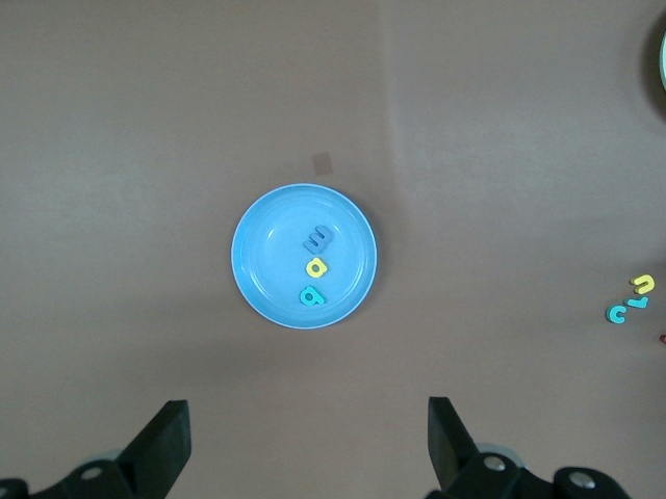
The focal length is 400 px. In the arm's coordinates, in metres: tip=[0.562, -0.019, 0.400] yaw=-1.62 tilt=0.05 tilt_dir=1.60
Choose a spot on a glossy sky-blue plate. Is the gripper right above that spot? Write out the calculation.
Glossy sky-blue plate: pixel (255, 276)
Where the gripper would land: (343, 271)
Offset right in the picture ≈ -0.123 m
Offset up in the picture ≈ -0.003 m
Picture right, in the arm's axes = (cos(yaw), sin(yaw)) = (cos(-1.62), sin(-1.62)) = (-0.049, -0.999)
Picture up, in the arm's axes = (-sin(yaw), cos(yaw)) = (0.999, -0.049)
Move = offset right × picture right + offset up × picture up = -0.123 × (-0.049, -0.999) + (-0.003) × (0.999, -0.049) = (0.003, 0.123) m
Goal = tip + move = (0.562, -0.019) + (0.003, 0.123) = (0.565, 0.104) m
Length of the move = √(0.003² + 0.123²) = 0.123 m
Lined up (within 0.02 m)? 0.123 ≥ 0.02, so no
